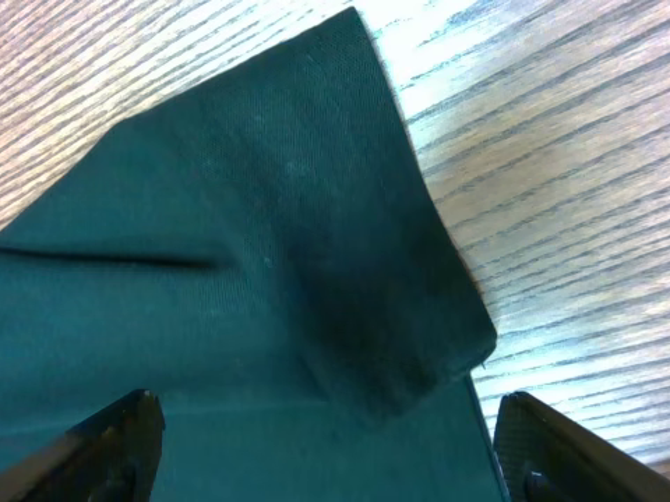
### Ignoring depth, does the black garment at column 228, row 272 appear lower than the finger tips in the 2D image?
No.

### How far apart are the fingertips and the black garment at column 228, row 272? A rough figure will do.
Around 11 cm.

